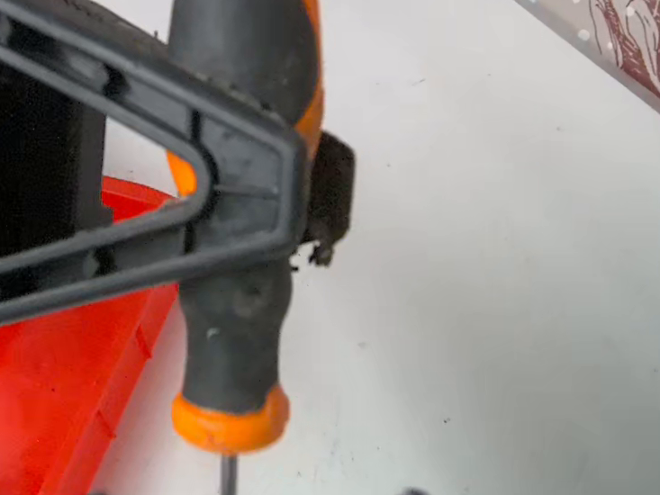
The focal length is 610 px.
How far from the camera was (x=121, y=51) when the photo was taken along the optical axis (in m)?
0.082

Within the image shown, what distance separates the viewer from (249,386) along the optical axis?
98 millimetres

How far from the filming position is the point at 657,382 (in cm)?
39.3

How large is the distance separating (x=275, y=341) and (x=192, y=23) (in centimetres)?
4.9

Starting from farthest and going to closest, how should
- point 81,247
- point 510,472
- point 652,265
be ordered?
point 652,265 → point 510,472 → point 81,247

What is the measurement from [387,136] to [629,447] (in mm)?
248

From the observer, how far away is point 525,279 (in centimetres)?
42.4

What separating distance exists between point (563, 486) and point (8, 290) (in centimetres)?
33.2

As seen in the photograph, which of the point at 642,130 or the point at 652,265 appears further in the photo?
the point at 642,130

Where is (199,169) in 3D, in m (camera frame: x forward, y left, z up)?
(0.085, 0.019, 0.011)

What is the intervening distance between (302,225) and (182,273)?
0.019 metres

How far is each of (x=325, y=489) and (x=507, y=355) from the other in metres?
0.134

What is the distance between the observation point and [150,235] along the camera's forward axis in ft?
0.297

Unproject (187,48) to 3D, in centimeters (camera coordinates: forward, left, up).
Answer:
(8.8, 2.2, 2.8)

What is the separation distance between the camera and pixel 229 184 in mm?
87

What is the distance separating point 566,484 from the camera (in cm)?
35.6

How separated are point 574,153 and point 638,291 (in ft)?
0.375

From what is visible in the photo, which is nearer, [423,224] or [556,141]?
[423,224]

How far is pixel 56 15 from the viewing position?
0.269 feet

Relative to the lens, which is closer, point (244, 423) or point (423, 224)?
point (244, 423)

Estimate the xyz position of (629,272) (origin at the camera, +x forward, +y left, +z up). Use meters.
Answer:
(0.434, -0.193, -0.012)

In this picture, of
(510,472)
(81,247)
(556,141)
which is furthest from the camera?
(556,141)

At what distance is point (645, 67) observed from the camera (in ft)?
1.862
